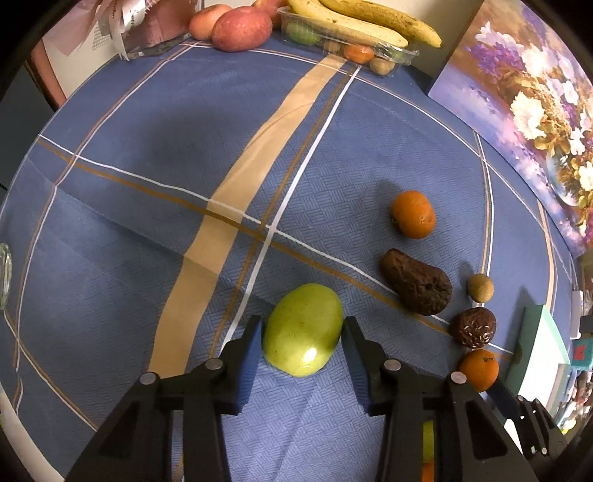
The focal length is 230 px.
> Not the pixel distance, the real one: how far is the blue checked tablecloth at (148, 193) from the green fruit at (302, 329)? [cm] Leave out the unit.
14.2
> Tell me how wide the green fruit is. [cm] Leave out the unit.
3.6
> What's the depth of the blue checked tablecloth in this frame? [cm] Leave out the unit.
13.4
